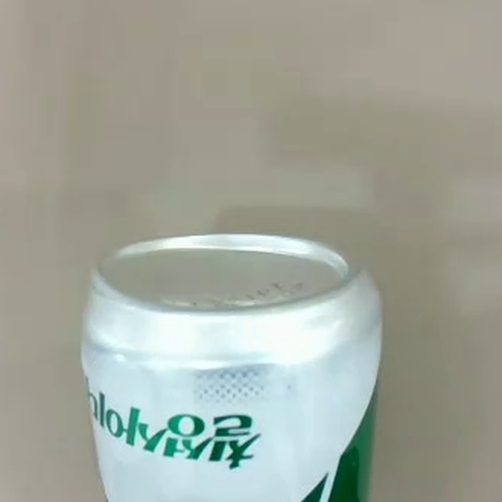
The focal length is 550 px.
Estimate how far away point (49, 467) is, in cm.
18.4
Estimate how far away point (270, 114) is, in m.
0.142
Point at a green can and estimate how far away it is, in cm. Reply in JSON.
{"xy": [233, 413], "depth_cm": 7.3}
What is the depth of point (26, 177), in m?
0.164
